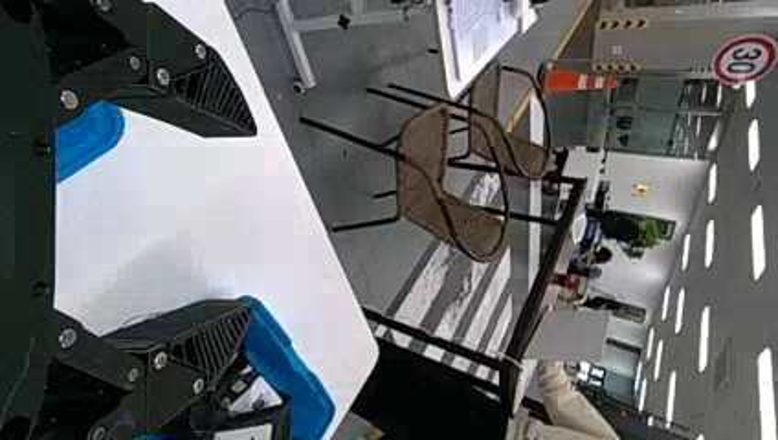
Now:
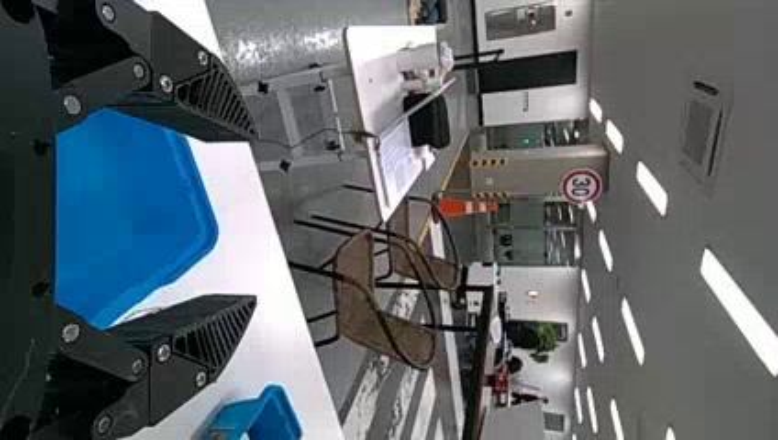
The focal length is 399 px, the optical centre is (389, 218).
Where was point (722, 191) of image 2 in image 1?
out of view
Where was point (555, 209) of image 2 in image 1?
[698, 89]
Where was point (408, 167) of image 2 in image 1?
[494, 29]
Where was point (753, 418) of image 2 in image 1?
out of view
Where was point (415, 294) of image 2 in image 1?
[498, 177]
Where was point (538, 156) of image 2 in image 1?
[694, 17]
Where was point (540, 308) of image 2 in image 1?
[646, 203]
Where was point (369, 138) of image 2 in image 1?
out of view
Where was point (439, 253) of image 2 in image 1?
[536, 134]
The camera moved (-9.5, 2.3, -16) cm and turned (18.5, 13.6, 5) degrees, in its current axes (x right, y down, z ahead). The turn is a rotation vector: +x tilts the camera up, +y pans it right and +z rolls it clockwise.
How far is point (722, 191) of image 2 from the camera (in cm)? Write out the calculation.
Same point in image 1: out of view, so can't triangulate
Depth by eye ≈ 329.8 cm
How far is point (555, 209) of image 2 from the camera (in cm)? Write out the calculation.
Same point in image 1: (698, 89)
Lens distortion: small
Corrected for the turn = (698, 89) rotated by (-18.5, -13.6, -5) degrees = (552, 212)
Shift in x = 552 - 555 = -3 px, too small to triangulate
Depth by eye ≈ 970.4 cm
